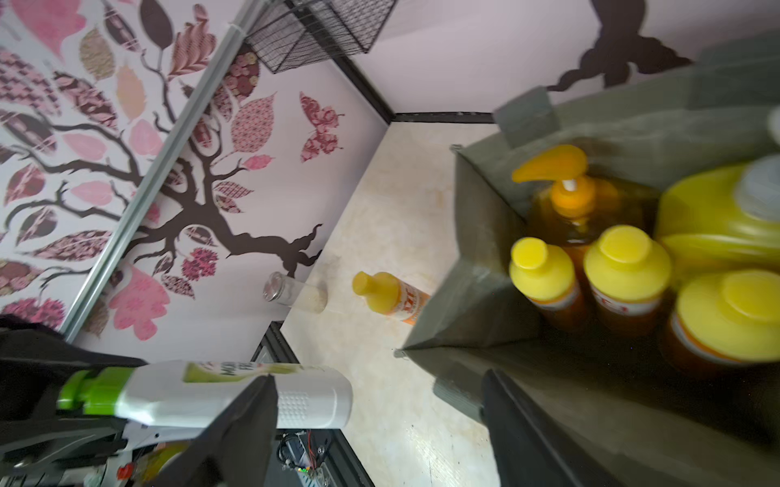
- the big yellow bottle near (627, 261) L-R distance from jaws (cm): right 17.7
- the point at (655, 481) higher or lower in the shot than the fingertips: lower
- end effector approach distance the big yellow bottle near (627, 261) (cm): 10.7
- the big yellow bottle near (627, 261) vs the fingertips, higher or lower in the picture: higher
